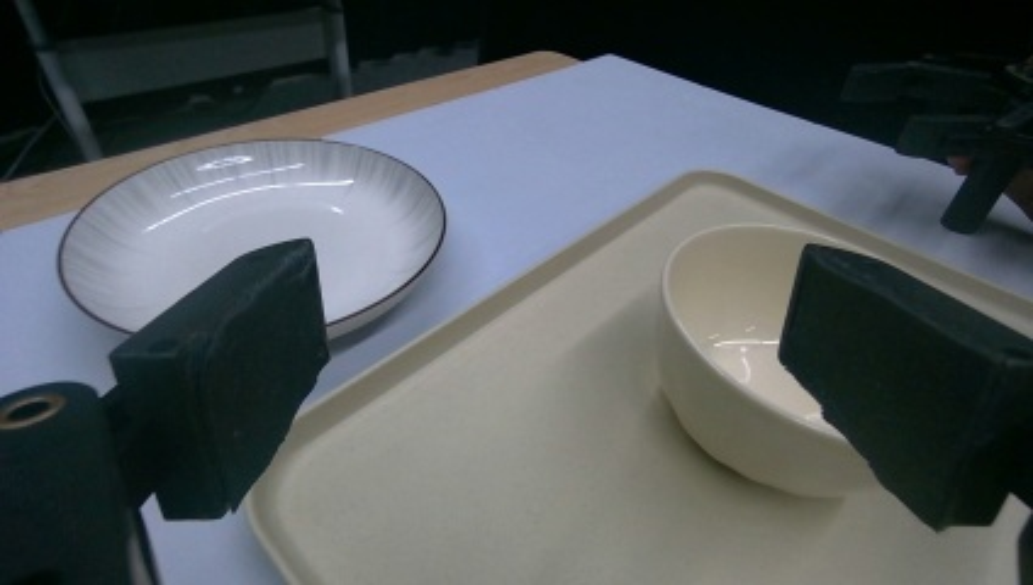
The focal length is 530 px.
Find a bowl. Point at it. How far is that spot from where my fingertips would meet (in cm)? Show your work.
Where the fingertips would meet: pixel (540, 269), depth ≈ 10.8 cm
Bowl: pixel (744, 354), depth ≈ 26.6 cm
Ahead = object depth - fingertip depth = 26.6 - 10.8 = 15.8 cm
Right of the fingertips ≈ 11.0 cm
Down from the fingertips ≈ 3.6 cm
Straight-line distance = √(ahead² + right² + down²) = √(15.8² + 11.0² + 3.6²) = 19.6 cm
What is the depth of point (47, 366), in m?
0.229
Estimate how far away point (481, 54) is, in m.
1.443
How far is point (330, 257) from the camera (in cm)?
29.8
